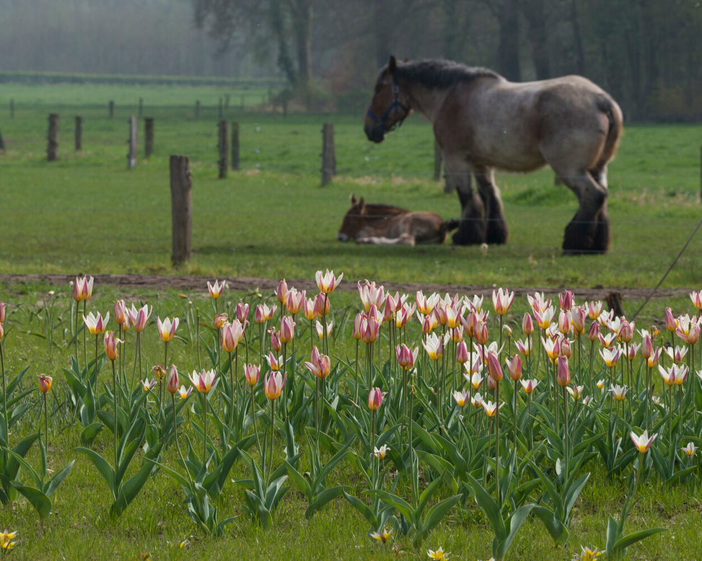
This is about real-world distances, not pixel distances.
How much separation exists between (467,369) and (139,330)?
158 centimetres

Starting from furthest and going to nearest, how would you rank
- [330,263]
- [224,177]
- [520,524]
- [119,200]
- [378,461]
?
[224,177] > [119,200] > [330,263] > [378,461] > [520,524]

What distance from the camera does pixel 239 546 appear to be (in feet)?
23.8

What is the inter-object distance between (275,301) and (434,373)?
5561 millimetres

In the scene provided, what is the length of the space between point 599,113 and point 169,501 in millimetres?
19217

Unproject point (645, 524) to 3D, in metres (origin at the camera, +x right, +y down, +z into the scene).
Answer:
(1.23, 1.02, 7.79)

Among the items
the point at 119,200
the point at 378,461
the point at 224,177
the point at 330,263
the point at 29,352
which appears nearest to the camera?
the point at 378,461

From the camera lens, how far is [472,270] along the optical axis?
23.8 metres

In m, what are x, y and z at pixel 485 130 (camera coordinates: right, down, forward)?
(2.00, -2.24, 27.87)

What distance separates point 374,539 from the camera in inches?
293

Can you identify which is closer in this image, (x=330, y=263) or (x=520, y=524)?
(x=520, y=524)

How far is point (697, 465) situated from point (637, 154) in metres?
67.0

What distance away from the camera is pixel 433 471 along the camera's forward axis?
27.5 feet

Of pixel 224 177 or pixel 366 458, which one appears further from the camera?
pixel 224 177

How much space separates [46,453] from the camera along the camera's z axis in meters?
9.23

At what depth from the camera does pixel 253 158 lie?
6987cm

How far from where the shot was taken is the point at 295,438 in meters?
9.80

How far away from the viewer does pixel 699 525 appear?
7676mm

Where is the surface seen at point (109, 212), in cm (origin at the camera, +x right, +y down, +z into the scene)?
(-468, -132, 3612)

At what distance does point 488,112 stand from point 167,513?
20.3 meters

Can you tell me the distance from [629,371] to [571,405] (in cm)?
34

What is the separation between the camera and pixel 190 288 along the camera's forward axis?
19.3m

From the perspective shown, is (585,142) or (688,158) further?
(688,158)
